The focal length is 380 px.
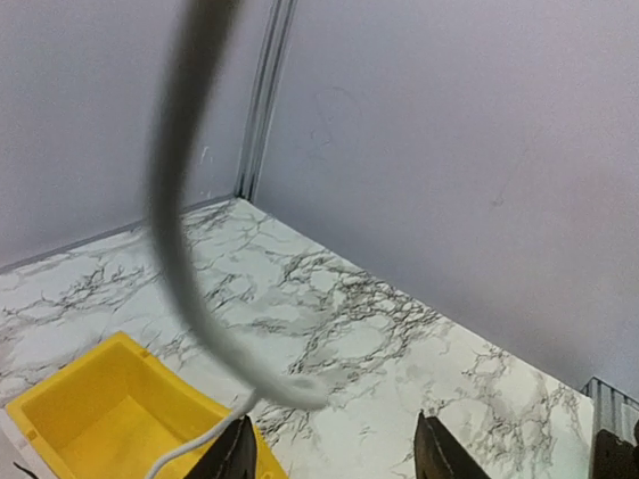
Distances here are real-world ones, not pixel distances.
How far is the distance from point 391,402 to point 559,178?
364 mm

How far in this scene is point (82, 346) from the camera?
0.341 metres

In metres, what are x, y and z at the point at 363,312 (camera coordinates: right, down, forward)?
(0.059, 0.098, 0.508)

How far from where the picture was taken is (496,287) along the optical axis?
54.2 cm

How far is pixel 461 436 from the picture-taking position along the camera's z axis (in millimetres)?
354

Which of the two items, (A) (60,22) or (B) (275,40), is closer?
(A) (60,22)

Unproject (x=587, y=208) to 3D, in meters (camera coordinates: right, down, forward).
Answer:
(0.363, -0.042, 0.434)

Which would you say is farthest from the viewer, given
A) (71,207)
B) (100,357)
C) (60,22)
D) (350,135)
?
(350,135)

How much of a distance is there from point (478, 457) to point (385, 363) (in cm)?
15.6

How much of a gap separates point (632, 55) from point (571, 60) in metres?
0.088

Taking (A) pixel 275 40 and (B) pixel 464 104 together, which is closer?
(B) pixel 464 104

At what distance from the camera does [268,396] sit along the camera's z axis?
0.358 metres

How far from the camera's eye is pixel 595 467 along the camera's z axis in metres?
0.320

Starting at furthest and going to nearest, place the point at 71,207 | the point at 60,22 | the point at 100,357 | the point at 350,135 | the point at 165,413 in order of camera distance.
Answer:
the point at 350,135 → the point at 71,207 → the point at 60,22 → the point at 165,413 → the point at 100,357

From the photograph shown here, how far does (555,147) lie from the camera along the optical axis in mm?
438

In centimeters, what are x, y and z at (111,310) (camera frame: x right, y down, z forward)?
(-24.2, 8.2, 39.8)

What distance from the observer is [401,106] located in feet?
1.804

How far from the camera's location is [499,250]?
525 mm

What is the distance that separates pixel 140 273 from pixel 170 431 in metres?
0.237

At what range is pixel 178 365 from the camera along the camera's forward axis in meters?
0.360

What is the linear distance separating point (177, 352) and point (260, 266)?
197 mm

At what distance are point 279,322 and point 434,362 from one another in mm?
199

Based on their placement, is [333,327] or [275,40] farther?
[275,40]
